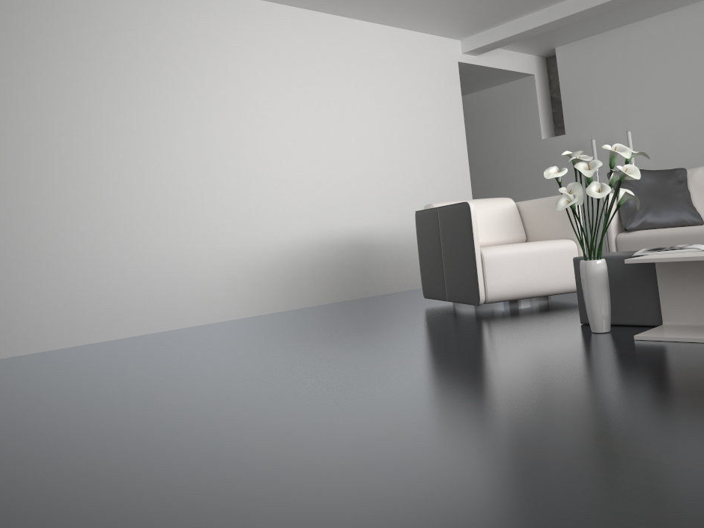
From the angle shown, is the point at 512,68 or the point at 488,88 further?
the point at 488,88

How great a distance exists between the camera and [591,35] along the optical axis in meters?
7.00

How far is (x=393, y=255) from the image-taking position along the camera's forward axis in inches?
236

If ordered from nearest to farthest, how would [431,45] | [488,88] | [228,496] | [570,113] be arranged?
[228,496], [431,45], [570,113], [488,88]

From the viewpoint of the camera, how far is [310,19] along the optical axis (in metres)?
5.46

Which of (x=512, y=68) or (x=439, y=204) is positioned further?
(x=512, y=68)

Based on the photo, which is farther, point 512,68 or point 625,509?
point 512,68

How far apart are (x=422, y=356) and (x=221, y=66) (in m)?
3.14

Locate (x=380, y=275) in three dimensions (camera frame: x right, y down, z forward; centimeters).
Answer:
(26, 10, 588)

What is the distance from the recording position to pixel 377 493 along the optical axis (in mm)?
1320

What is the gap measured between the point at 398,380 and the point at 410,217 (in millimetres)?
3944

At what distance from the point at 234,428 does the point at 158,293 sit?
9.34 feet

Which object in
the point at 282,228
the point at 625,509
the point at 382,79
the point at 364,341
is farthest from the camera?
the point at 382,79

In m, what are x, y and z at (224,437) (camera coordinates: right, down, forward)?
(-0.34, 0.46, 1.82)

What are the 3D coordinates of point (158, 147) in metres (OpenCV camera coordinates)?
(-1.35, -0.81, 4.56)

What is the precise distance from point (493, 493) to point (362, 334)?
7.40ft

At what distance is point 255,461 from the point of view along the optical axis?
1586mm

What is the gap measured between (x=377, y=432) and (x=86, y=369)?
1993 mm

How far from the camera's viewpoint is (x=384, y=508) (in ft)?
4.10

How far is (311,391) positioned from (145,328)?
8.34 feet

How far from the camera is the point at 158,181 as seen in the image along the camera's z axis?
4.56 meters

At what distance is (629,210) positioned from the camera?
451 centimetres

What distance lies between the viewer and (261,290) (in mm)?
5079
